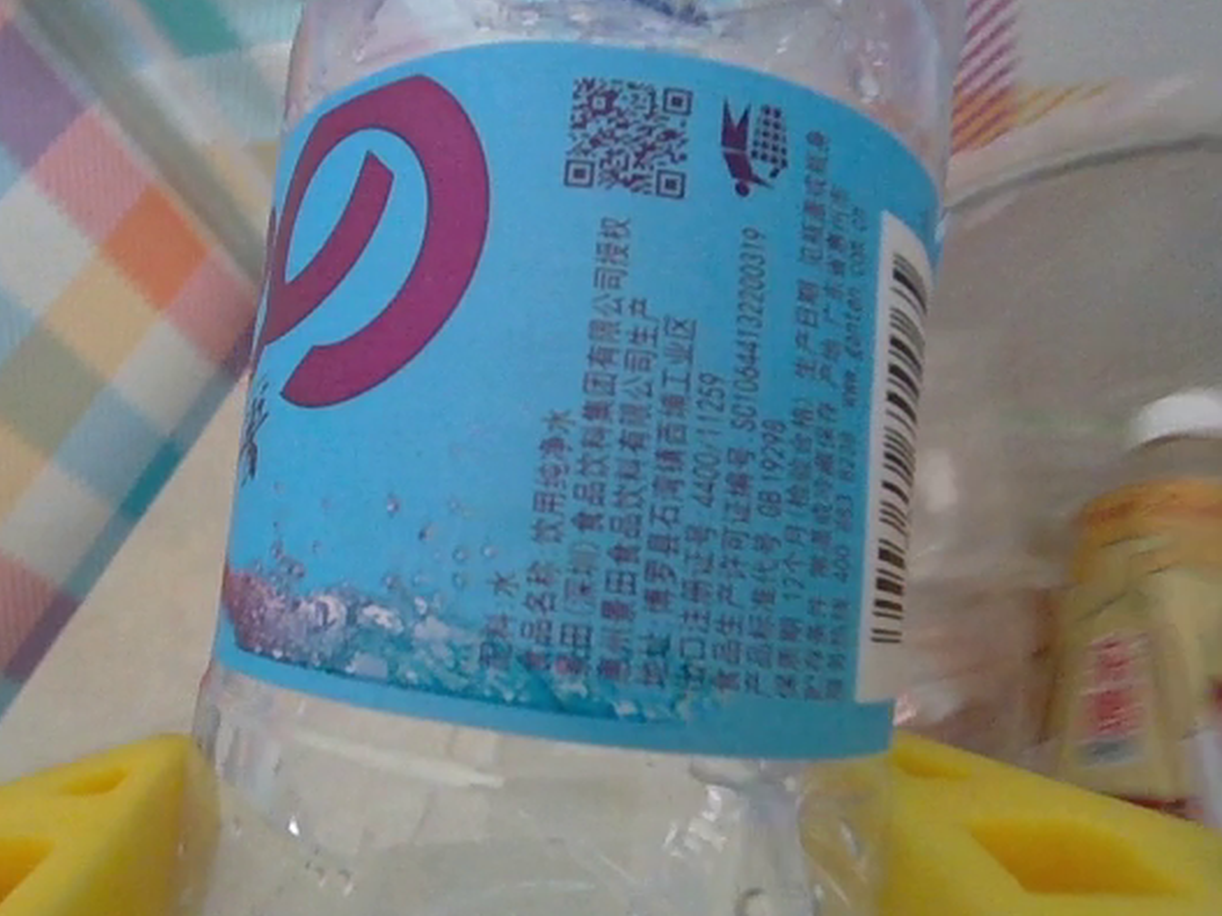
Input: Told to pick the object farther left in the photo, which should the robot choose: the white cap at 1190,411 or the bottle at 548,694?
Output: the bottle
Input: Two claims: the white cap at 1190,411 is to the left of the bottle at 548,694, or the white cap at 1190,411 is to the right of the bottle at 548,694, from the camera's view. Which direction appears in the false claim: left or right?
Output: left
Input: After a quarter turn clockwise of the image, which of the white cap at 1190,411 or the bottle at 548,694 lies closer to the left edge?
Output: the bottle
